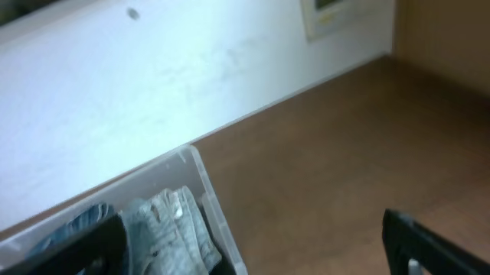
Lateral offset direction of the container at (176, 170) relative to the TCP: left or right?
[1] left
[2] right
1

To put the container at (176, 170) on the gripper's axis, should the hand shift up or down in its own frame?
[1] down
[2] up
1

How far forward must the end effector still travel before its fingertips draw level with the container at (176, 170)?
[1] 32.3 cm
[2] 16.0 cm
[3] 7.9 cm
1

